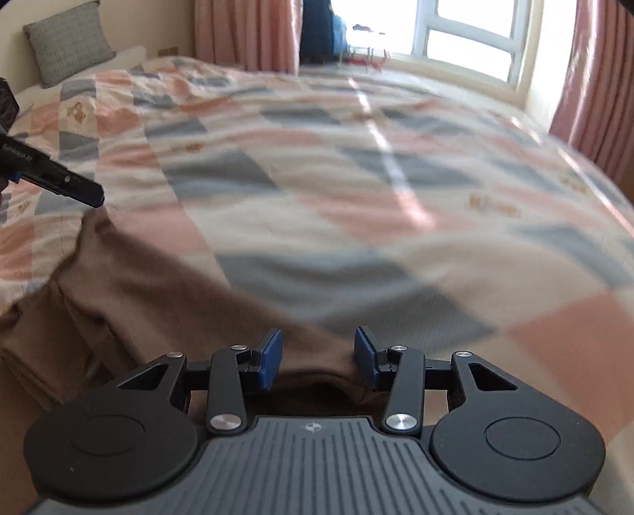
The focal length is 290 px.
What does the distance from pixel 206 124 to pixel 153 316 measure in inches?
19.23

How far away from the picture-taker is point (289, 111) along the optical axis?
0.594 metres

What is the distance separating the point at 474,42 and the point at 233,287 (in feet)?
8.081

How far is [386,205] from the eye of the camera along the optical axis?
34.7 centimetres

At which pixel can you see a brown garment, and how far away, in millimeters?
(131, 293), 215 millimeters

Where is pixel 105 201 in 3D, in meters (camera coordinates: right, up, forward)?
(-0.313, 0.100, 0.361)

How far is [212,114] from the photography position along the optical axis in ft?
1.932

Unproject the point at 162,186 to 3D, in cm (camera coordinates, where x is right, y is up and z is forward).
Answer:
(-22.6, 12.2, 39.2)

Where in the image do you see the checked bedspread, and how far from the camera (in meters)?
[356, 190], 0.374 meters

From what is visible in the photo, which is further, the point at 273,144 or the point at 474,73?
the point at 474,73

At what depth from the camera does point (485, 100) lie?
1431 mm

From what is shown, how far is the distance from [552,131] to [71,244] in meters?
1.924

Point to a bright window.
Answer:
[468,43]

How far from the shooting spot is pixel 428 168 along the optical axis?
42.9cm

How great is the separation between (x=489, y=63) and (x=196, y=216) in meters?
2.408

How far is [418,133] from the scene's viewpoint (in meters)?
0.555

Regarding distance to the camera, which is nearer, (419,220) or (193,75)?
(419,220)

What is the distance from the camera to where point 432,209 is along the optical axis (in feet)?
1.093

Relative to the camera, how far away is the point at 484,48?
1.482m

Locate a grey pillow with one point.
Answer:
(69, 41)
